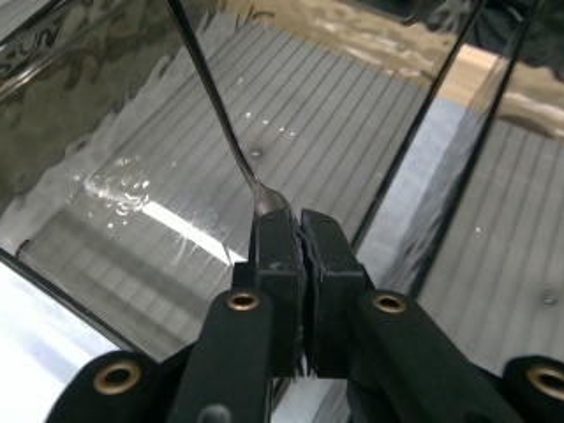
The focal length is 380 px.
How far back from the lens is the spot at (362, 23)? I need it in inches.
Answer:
Close to 10.8 inches.
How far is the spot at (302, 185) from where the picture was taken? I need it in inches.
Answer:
Roughly 8.9 inches from the viewpoint.
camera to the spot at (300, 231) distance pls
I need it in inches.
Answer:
4.3 inches from the camera.
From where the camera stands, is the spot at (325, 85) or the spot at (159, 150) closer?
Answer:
That would be the spot at (159, 150).
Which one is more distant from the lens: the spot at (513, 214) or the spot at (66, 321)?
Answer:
I'd go with the spot at (513, 214).
